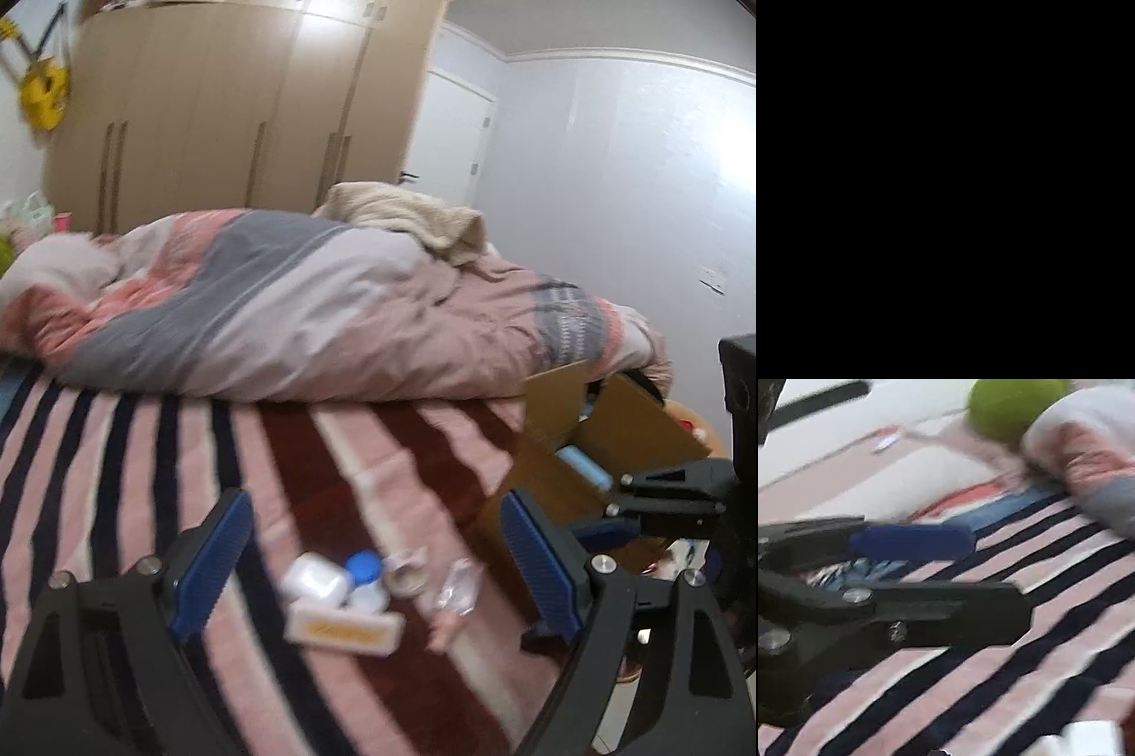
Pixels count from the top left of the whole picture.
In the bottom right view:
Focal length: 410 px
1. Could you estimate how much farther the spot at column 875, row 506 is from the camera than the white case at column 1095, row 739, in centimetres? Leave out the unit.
44.4
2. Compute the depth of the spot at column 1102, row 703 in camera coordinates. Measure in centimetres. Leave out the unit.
31.1
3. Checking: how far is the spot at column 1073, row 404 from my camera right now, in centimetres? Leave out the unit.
65.5
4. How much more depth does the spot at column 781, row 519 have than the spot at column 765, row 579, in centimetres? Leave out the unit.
62.6
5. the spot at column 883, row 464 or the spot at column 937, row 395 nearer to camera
spot at column 883, row 464
